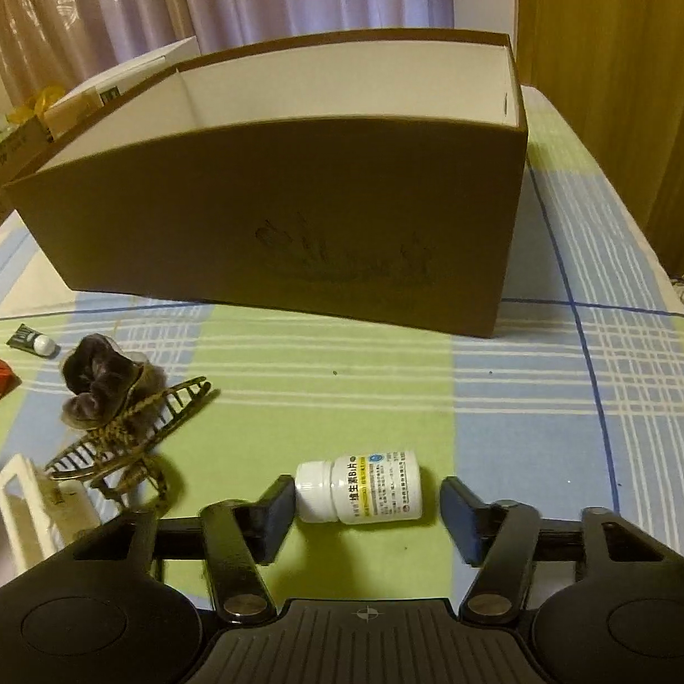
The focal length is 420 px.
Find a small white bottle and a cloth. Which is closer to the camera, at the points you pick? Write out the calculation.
Small white bottle: at (350, 488), depth ≈ 14.9 cm
Cloth: at (591, 398), depth ≈ 18.8 cm
Depths: 14.9 < 18.8
Closer to the camera: small white bottle
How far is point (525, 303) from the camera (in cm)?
22.7
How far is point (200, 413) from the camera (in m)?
0.207
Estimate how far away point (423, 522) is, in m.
0.164
